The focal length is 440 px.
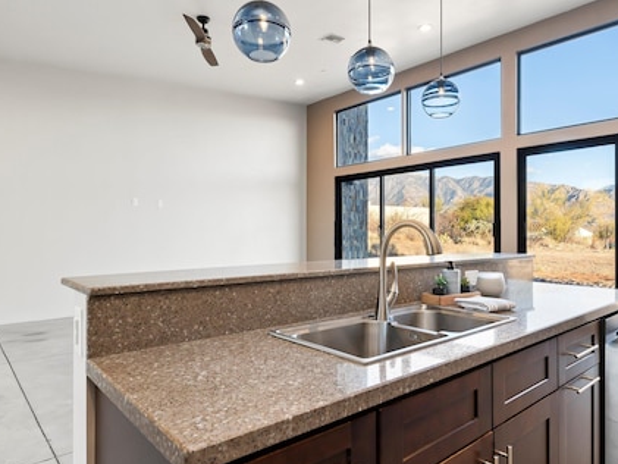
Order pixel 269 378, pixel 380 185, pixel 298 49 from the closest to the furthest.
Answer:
1. pixel 269 378
2. pixel 298 49
3. pixel 380 185

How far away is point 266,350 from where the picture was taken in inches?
49.8

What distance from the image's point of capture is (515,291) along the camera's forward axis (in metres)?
2.19

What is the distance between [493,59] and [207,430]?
18.5 ft

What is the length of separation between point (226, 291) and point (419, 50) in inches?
201

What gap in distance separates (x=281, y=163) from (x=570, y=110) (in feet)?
15.9

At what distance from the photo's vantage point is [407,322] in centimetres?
174

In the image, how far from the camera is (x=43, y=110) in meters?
6.17

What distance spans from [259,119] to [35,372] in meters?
5.14

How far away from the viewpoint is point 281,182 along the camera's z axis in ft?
26.5

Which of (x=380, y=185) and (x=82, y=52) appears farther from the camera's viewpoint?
(x=380, y=185)

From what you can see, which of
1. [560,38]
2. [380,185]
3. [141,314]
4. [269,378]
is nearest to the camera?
[269,378]

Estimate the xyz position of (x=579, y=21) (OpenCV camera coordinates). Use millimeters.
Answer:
(2881, -2246, 4402)

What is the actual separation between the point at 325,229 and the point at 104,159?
3.57 metres

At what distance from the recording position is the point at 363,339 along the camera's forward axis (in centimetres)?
160

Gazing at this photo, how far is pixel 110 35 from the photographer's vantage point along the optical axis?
525 cm

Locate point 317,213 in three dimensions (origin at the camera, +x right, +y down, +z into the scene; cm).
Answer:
(19, -34, 811)

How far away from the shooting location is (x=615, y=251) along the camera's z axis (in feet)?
14.0

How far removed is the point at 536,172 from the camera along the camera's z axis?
4.92 m

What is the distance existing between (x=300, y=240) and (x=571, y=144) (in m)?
4.94

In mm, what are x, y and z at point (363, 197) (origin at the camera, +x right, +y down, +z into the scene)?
(935, -579, 7343)

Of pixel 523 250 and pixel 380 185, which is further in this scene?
pixel 380 185
